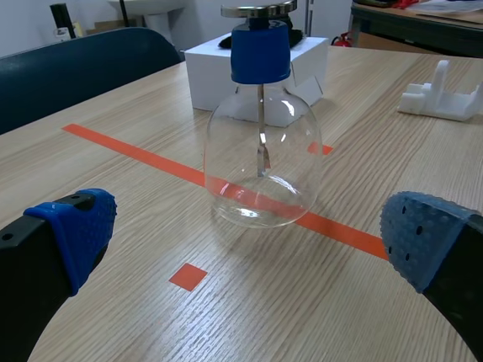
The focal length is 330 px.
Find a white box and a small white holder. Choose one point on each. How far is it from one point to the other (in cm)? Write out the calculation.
White box: at (207, 61), depth ≈ 41.9 cm
Small white holder: at (426, 98), depth ≈ 39.6 cm
Difference across the image ≈ 27.0 cm
Depth difference = 41.9 − 39.6 = 2.3 cm
Total distance = √(difference across the image² + depth difference²) = √(27.0² + 2.3²) = 27.1 cm
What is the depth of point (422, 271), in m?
0.090
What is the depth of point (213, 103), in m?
0.453
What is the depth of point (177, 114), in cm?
46.4
